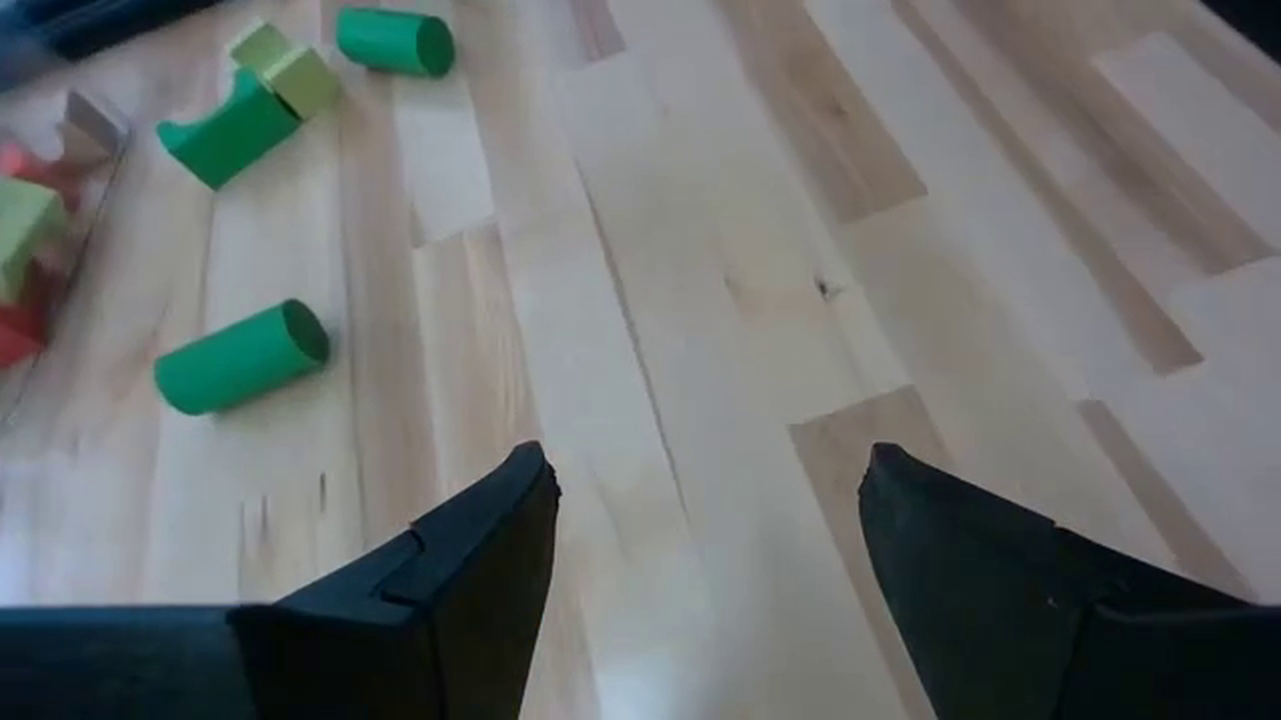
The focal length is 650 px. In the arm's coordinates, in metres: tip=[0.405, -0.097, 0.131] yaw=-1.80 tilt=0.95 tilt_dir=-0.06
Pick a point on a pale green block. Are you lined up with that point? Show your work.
Pale green block: pixel (301, 79)
Where the gripper would land if it went straight down: (770, 622)
Offset right in the image ≈ -0.222 m
Offset up in the image ≈ 0.286 m
Image right, in the arm's axes = (cos(yaw), sin(yaw)) = (cos(-1.80), sin(-1.80)) = (-0.227, -0.974)
Image up, in the arm's axes = (-sin(yaw), cos(yaw)) = (0.974, -0.227)
Move = offset right · image right + offset up · image up = -0.222 · (-0.227, -0.974) + 0.286 · (0.974, -0.227) = (0.329, 0.151) m
Goal = tip + move = (0.405, -0.097) + (0.329, 0.151) = (0.734, 0.054) m
Length of the move = √(0.329² + 0.151²) = 0.362 m
Lined up (within 0.02 m)? 0.362 ≥ 0.02, so no
